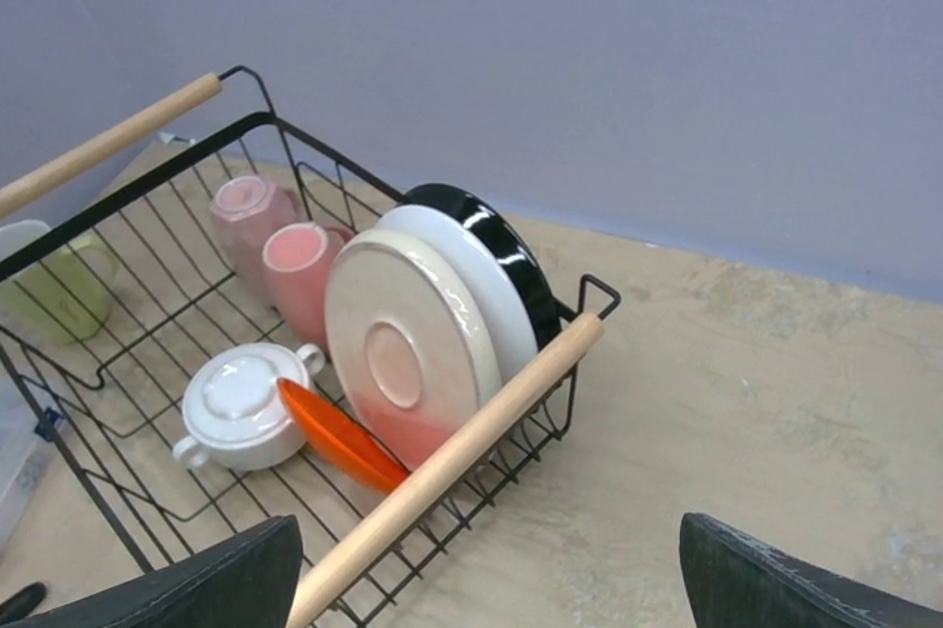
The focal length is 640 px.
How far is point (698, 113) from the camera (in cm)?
56.7
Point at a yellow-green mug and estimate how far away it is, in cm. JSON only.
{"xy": [56, 294], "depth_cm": 61.1}
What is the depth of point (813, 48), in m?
0.488
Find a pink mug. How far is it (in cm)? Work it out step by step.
Pixel: (305, 244)
Edges: (290, 326), (309, 221)
Size in pixels = √((309 − 290)² + (326 − 221)²) = 107 px
Physical size ≈ 9.6 cm
Depth = focal length × physical size / size in pixels = 640 × 9.6 / 107 = 57.4 cm
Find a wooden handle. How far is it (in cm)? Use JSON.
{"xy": [27, 188], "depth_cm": 52.0}
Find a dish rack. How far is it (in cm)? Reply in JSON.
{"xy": [114, 377], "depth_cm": 64.6}
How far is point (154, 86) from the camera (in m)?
0.839
